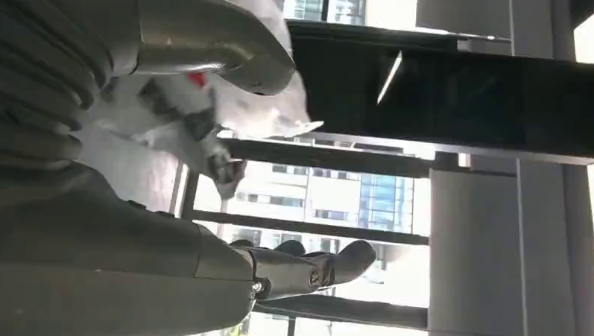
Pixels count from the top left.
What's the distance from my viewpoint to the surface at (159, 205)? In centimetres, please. About 75.3 cm from the camera.
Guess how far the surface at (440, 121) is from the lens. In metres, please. 0.450 m.
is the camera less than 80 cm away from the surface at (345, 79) Yes.
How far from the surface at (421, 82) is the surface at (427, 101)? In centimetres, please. I'd say 2.9 cm.
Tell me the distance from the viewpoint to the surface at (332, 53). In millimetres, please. 460 mm from the camera.
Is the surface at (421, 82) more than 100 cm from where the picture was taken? No.
